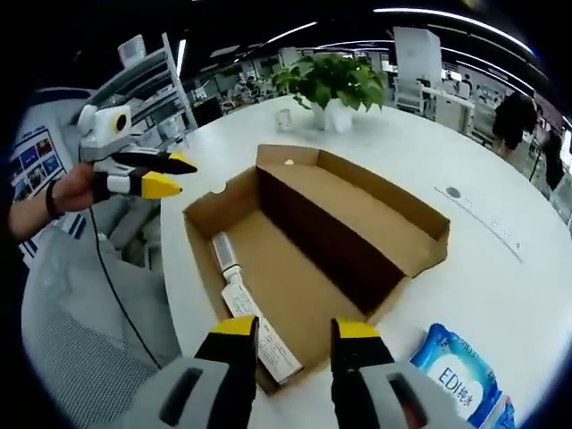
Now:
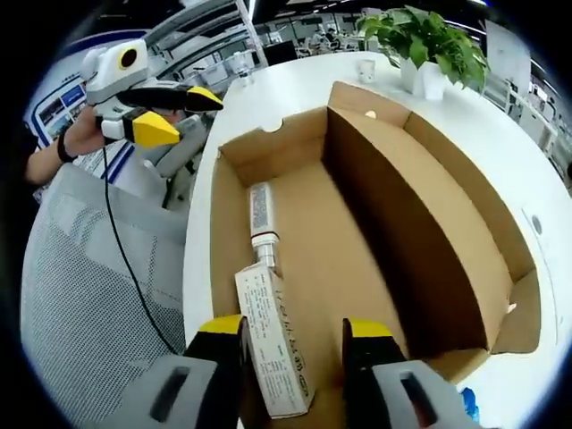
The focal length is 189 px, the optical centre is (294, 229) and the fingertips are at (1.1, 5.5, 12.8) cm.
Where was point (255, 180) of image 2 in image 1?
[214, 232]
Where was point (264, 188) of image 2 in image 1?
[222, 235]
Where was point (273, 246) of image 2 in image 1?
[240, 274]
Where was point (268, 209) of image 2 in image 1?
[230, 249]
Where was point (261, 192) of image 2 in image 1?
[221, 239]
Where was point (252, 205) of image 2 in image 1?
[217, 249]
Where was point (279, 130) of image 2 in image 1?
[224, 191]
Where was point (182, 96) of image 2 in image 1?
[165, 162]
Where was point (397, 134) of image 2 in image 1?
[312, 172]
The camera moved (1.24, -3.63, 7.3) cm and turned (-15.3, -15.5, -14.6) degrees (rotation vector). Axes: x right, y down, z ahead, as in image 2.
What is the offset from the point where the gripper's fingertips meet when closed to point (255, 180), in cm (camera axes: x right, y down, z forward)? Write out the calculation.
Match in image 1: (214, 232)
Lens distortion: too large to triangulate
Depth by eye: about 27.0 cm
Right of the camera: about -5.8 cm
Down from the camera: about -7.2 cm
Offset = (right, down, depth) - fingertips = (-5.8, -7.2, 27.0) - (1.1, 5.5, 12.8) = (-6.9, -12.7, 14.2) cm
Between the fingers? no
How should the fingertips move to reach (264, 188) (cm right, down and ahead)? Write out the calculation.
Match in image 1: (222, 235)
Lens distortion: too large to triangulate
Depth by eye: about 23.3 cm
Right of the camera: about -3.8 cm
Down from the camera: about -5.2 cm
Offset = (right, down, depth) - fingertips = (-3.8, -5.2, 23.3) - (1.1, 5.5, 12.8) = (-4.9, -10.7, 10.5) cm
Between the fingers? no
